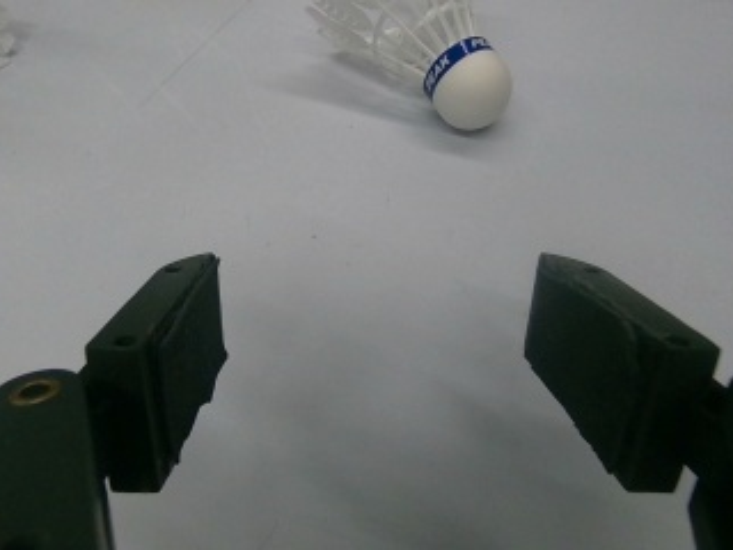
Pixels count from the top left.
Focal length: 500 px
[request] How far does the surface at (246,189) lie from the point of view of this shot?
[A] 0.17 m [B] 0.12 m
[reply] A
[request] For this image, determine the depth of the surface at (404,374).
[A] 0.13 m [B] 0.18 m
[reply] A
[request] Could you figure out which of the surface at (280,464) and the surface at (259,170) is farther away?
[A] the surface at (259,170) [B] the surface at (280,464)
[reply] A
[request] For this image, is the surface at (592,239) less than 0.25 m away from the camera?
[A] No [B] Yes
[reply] B
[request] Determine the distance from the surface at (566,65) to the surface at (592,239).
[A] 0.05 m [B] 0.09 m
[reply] B
